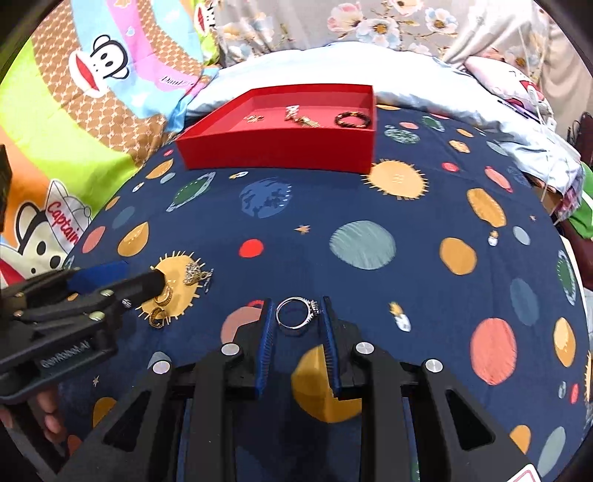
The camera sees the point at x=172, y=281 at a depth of 17 cm.
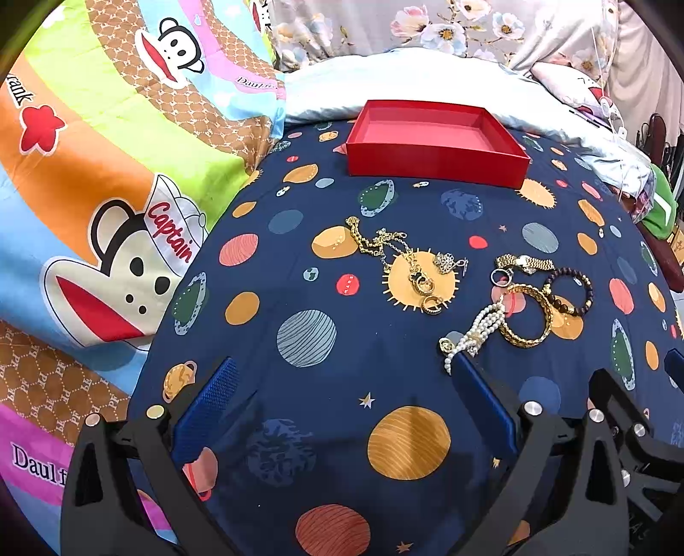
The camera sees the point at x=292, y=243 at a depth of 27 cm.
